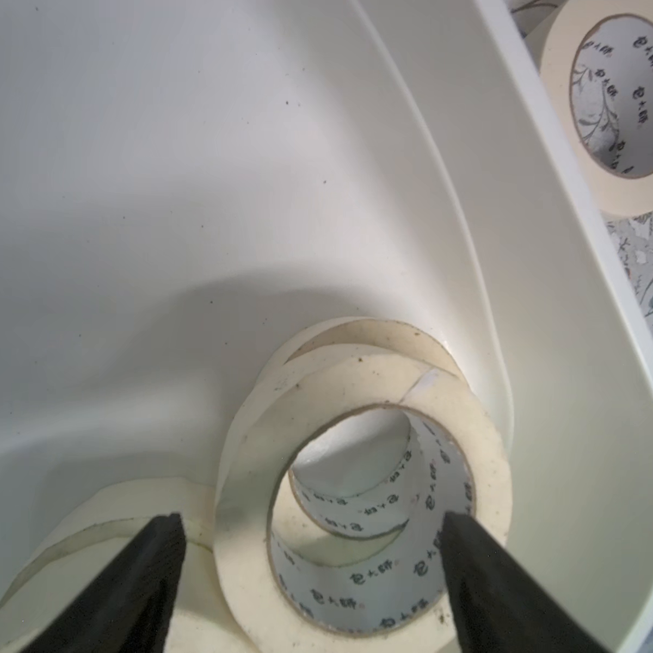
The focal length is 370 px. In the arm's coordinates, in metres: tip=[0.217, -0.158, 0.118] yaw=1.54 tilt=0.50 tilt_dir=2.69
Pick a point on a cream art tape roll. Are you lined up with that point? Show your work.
Cream art tape roll: at (375, 604)
Spot straight below the gripper: (287, 480)
Offset right in the image ≈ 0.038 m
Offset up in the image ≈ -0.054 m
Image right, in the arm's axes = (cos(yaw), sin(yaw)) = (cos(1.54), sin(1.54)) = (0.031, 1.000)
Image up, in the arm's axes = (-sin(yaw), cos(yaw)) = (-1.000, 0.031)
Move = offset right × image right + offset up × image up = 0.038 × (0.031, 1.000) + (-0.054) × (-1.000, 0.031) = (0.055, 0.036) m
Goal = tip + move = (0.217, -0.158) + (0.055, 0.036) = (0.272, -0.122) m
Length of the move = √(0.055² + 0.036²) = 0.066 m
Lined up (within 0.02 m)? 0.066 ≥ 0.02, so no
